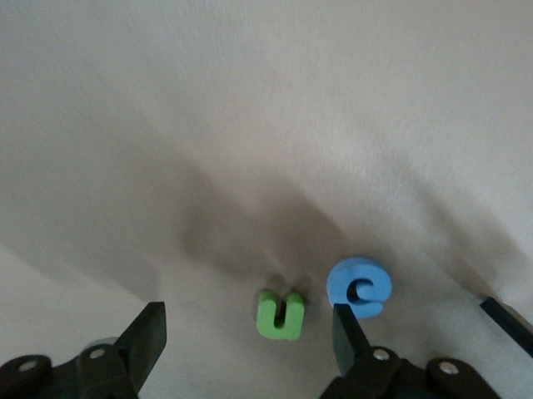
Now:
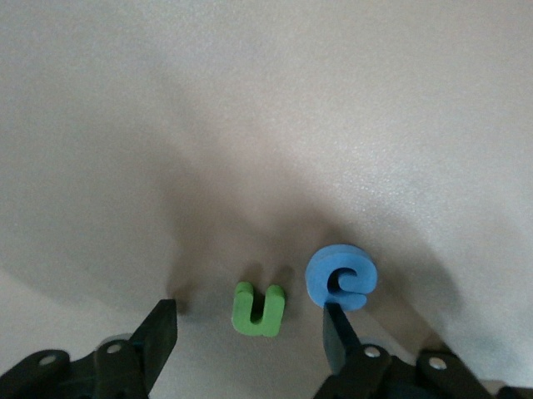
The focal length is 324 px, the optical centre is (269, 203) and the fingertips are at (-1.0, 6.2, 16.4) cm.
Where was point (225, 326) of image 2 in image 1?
[250, 331]
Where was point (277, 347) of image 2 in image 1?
[298, 350]
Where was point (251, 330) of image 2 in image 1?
[275, 334]
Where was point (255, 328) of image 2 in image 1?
[278, 333]
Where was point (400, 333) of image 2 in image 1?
[416, 341]
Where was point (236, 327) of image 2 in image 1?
[261, 332]
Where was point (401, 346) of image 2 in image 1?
[418, 353]
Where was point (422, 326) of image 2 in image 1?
[438, 335]
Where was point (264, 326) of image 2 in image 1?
[286, 330]
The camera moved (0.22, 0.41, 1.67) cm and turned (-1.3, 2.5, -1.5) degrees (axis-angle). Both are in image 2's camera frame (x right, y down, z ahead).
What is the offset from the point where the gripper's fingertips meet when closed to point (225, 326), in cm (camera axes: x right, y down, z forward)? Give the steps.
Same point in image 1: (250, 331)
Lens distortion: small
Without the rotation = (250, 331) rotated by (1.3, -2.5, 1.5) degrees = (233, 322)
Parallax in x = 233 - 225 = 8 px, too small to triangulate
Depth ≈ 15.5 cm
Right of the camera = (x - centre x) × depth / focal length = (225 - 269) × 15.5 / 324 = -2.1 cm
Down from the camera = (y - centre y) × depth / focal length = (326 - 203) × 15.5 / 324 = 5.9 cm
Offset = (right, down, depth) - fingertips = (-2.1, 5.9, 15.5) - (-1.0, 6.2, 16.4) = (-1.1, -0.3, -0.9) cm
Between the fingers? yes
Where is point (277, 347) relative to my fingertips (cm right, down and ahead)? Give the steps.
Same point in image 1: (298, 350)
Lens distortion: small
Without the rotation = (298, 350) rotated by (1.3, -2.5, 1.5) degrees = (280, 341)
Parallax in y = 341 - 347 = -6 px, too small to triangulate
Depth ≈ 16.0 cm
Right of the camera = (x - centre x) × depth / focal length = (277 - 269) × 16.0 / 324 = 0.4 cm
Down from the camera = (y - centre y) × depth / focal length = (347 - 203) × 16.0 / 324 = 7.1 cm
Offset = (right, down, depth) - fingertips = (0.4, 7.1, 16.0) - (-1.0, 6.2, 16.4) = (1.4, 0.9, -0.4) cm
Between the fingers? yes
